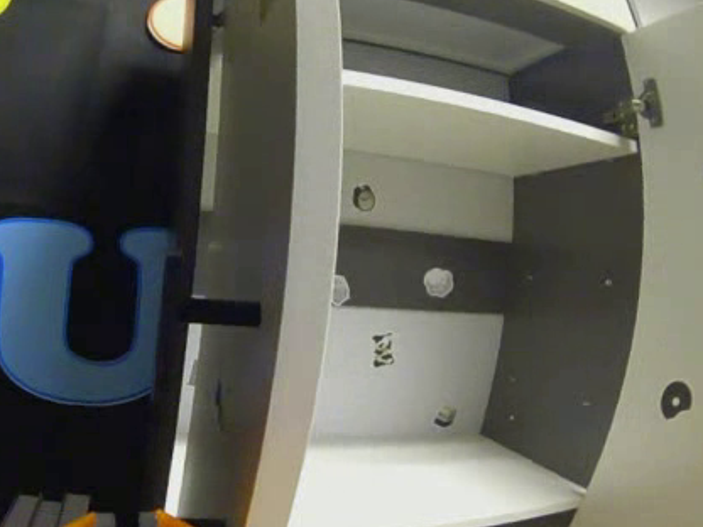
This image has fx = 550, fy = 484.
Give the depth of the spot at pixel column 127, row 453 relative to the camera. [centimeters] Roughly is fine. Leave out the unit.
62
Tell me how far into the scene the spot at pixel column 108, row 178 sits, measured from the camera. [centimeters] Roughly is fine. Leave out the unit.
61
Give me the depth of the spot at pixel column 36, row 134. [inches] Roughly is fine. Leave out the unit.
22
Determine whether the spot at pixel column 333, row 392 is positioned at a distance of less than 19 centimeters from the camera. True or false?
False.
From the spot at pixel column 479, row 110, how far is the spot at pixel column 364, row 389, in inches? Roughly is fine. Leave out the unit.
11
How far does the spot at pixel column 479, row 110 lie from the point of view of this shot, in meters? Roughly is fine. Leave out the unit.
0.31
